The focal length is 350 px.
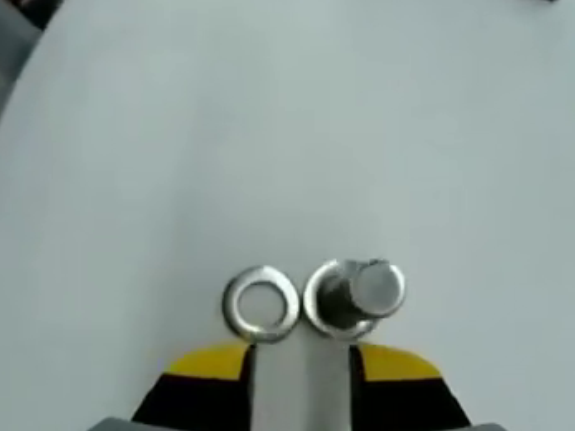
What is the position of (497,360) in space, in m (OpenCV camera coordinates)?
(0.110, 0.079, 0.151)

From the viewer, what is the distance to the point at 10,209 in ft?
0.543

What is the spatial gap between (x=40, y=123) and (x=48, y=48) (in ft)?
0.255

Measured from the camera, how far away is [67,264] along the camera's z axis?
0.158 metres

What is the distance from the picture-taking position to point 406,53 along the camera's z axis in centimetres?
21.3

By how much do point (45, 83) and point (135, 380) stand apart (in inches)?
8.12

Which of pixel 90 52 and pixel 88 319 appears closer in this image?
pixel 88 319

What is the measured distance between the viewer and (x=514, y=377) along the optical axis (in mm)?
147

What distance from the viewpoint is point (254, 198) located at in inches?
6.87

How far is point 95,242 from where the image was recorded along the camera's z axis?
0.535 feet

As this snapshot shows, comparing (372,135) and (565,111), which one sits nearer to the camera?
(372,135)

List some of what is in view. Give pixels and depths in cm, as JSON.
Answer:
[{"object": "large bolt", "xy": [365, 284], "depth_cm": 9.7}, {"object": "loose washer", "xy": [262, 304], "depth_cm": 15.8}, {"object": "large washer", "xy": [320, 304], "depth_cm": 14.5}]

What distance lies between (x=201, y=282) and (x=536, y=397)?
0.196 m

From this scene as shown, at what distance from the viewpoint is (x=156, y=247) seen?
16.4 centimetres

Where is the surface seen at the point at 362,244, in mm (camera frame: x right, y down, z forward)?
(36, 14, 169)

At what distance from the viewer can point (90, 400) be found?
0.137 meters

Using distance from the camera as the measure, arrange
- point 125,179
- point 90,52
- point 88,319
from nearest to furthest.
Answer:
point 88,319 < point 125,179 < point 90,52

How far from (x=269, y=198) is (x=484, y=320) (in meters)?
0.130
